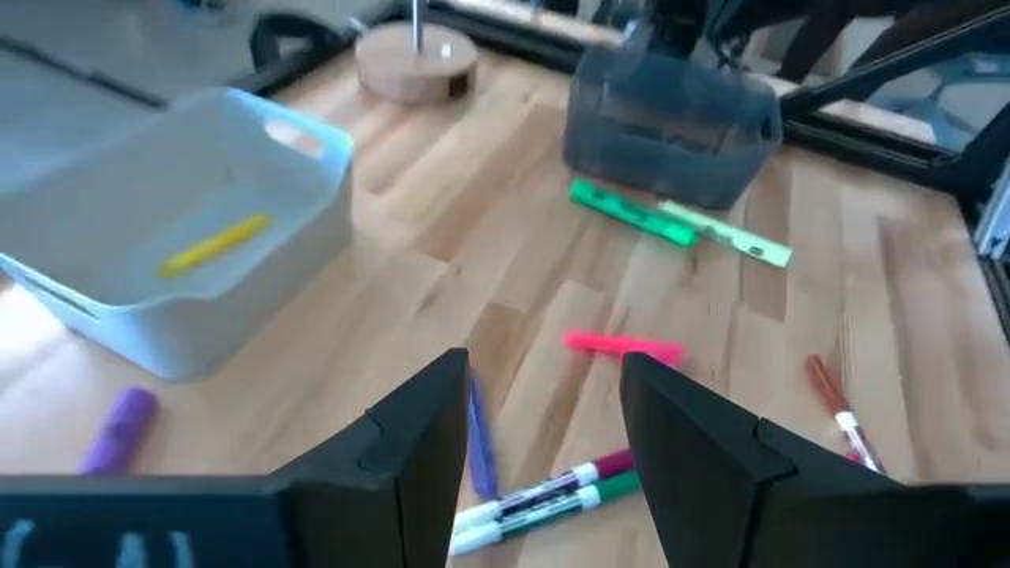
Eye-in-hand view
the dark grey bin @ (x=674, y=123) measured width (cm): 18.3
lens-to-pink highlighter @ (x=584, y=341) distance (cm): 36.6
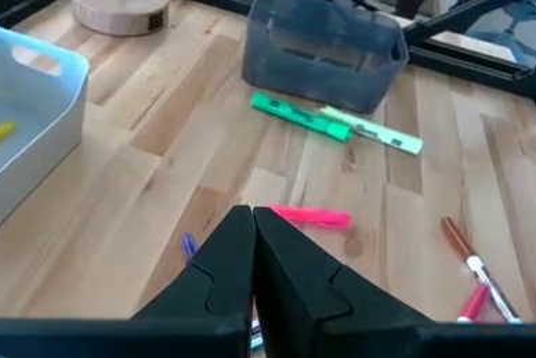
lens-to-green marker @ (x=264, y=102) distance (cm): 53.0
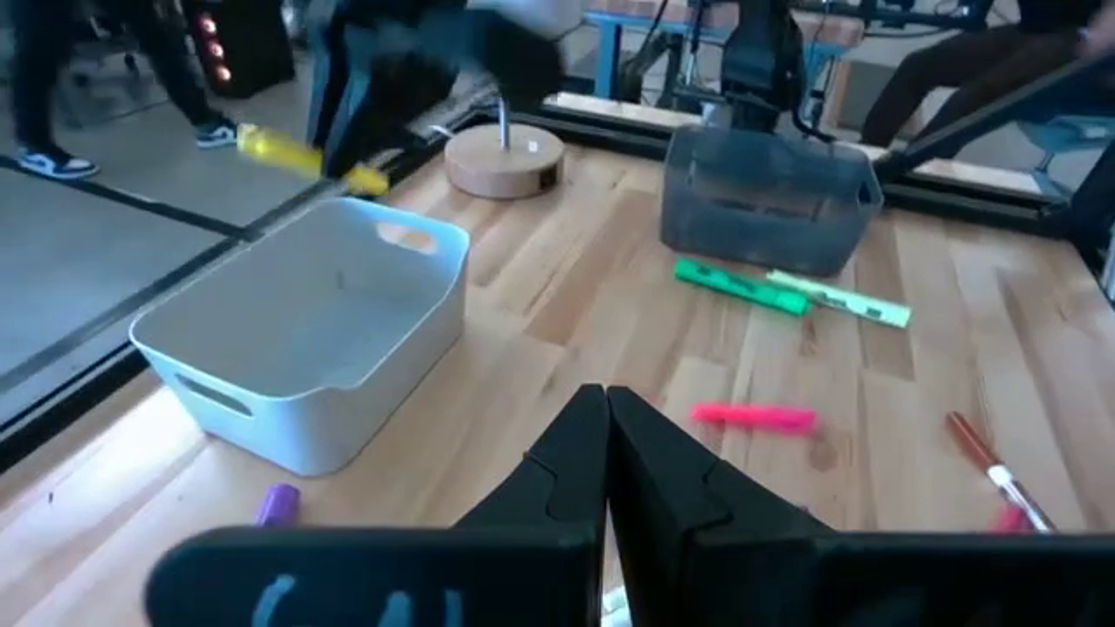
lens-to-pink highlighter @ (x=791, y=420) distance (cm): 38.9
